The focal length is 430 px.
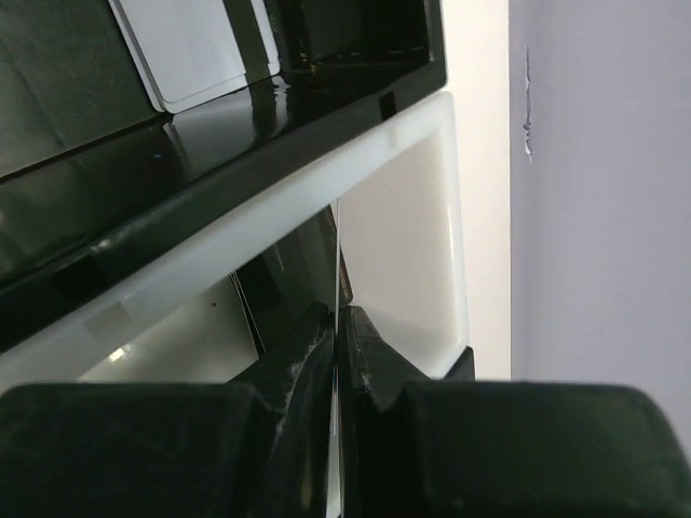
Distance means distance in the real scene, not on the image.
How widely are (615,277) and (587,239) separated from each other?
4.7 cm

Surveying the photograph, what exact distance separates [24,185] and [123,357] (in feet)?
0.236

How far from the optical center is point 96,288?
0.242 ft

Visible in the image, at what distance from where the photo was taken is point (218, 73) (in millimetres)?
153

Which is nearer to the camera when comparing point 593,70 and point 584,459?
point 584,459

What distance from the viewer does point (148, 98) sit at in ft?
0.457

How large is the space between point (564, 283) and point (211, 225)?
45.3 cm

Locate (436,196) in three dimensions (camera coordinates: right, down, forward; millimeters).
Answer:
(34, -22, 154)

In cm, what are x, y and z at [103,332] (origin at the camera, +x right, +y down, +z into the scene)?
(-4.3, 1.4, 7.6)

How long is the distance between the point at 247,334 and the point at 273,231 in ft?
0.362

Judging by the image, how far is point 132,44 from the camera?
132 millimetres

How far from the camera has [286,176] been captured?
10.2cm

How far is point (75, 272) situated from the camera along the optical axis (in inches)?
2.80

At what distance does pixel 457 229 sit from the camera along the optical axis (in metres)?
0.167

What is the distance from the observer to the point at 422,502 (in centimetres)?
2.8

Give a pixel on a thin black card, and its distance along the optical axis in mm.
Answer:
[307,270], 211 mm

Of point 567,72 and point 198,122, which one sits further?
point 567,72

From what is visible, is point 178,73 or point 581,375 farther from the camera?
point 581,375
